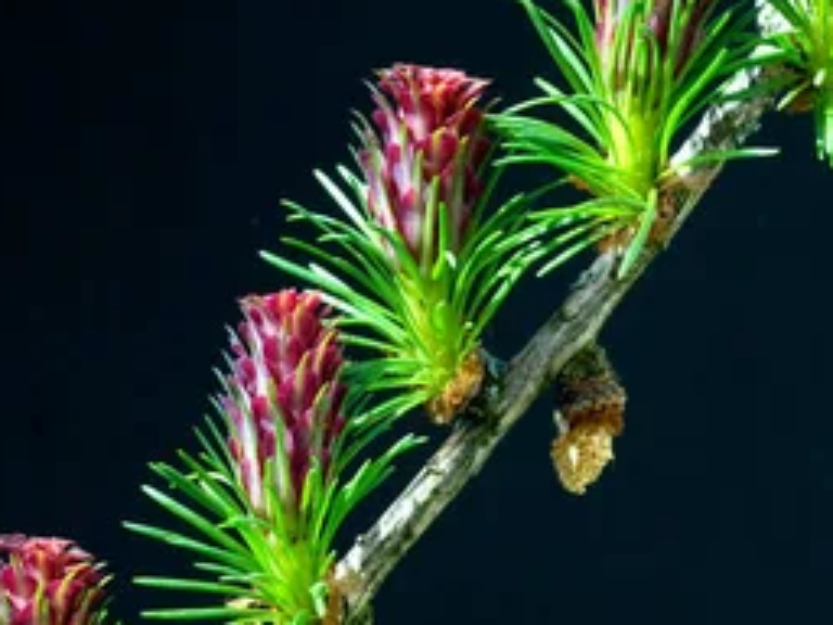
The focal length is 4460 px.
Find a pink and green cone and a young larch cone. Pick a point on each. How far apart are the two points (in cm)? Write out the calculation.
Pink and green cone: at (632, 56), depth ≈ 27.0 cm
Young larch cone: at (284, 398), depth ≈ 27.1 cm
Difference across the image ≈ 3.0 cm
Depth difference = 27.1 - 27.0 = 0.1 cm
Straight-line distance = √(difference across the image² + depth difference²) = √(3.0² + 0.1²) = 3.0 cm
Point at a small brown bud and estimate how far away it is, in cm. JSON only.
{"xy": [587, 418], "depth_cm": 27.9}
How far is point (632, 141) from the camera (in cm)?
27.3
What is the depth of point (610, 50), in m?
0.272
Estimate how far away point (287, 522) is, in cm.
27.3
